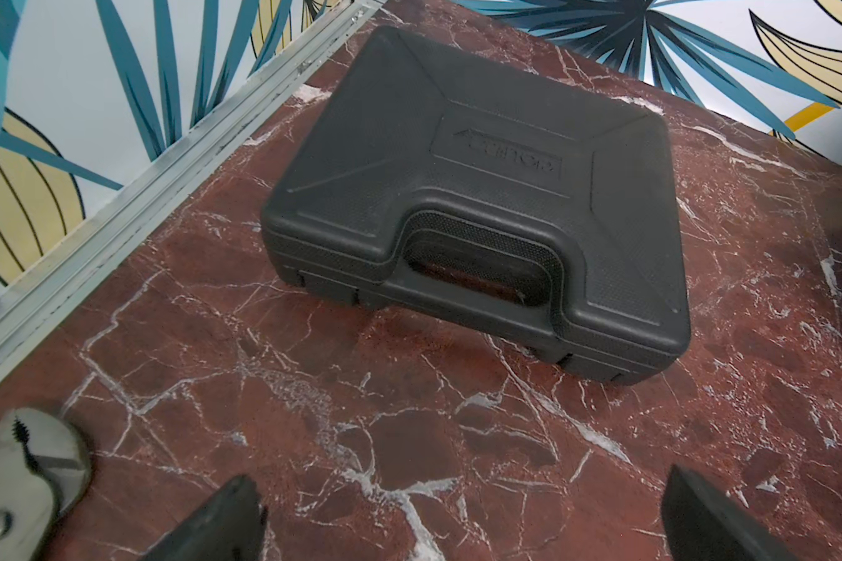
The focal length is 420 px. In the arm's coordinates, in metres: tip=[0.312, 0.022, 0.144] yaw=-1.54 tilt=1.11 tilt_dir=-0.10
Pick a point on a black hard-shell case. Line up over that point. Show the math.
Black hard-shell case: at (474, 204)
Where the gripper would land: (398, 534)
Error right in the picture ≈ 0.022 m
Error up in the picture ≈ 0.139 m
Picture right, in the arm's axes = (cos(yaw), sin(yaw)) = (cos(-1.54), sin(-1.54)) = (0.031, -1.000)
Picture up, in the arm's axes = (-sin(yaw), cos(yaw)) = (1.000, 0.031)
Move = error right * picture right + error up * picture up = 0.022 * (0.031, -1.000) + 0.139 * (1.000, 0.031) = (0.140, -0.018) m
Goal = tip + move = (0.312, 0.022) + (0.140, -0.018) = (0.452, 0.004) m
Distance to move = sqrt(0.140^2 + (-0.018)^2) = 0.141 m
Lined up before the move (within 0.02 m)? 0.141 >= 0.02, so no
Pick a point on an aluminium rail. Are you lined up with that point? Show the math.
Aluminium rail: at (124, 204)
Where the gripper would land: (398, 534)
Error right in the picture ≈ -0.213 m
Error up in the picture ≈ 0.195 m
Picture right, in the arm's axes = (cos(yaw), sin(yaw)) = (cos(-1.54), sin(-1.54)) = (0.031, -1.000)
Picture up, in the arm's axes = (-sin(yaw), cos(yaw)) = (1.000, 0.031)
Move = error right * picture right + error up * picture up = -0.213 * (0.031, -1.000) + 0.195 * (1.000, 0.031) = (0.188, 0.219) m
Goal = tip + move = (0.312, 0.022) + (0.188, 0.219) = (0.500, 0.241) m
Distance to move = sqrt(0.188^2 + 0.219^2) = 0.289 m
Lined up (within 0.02 m)? 0.289 >= 0.02, so no
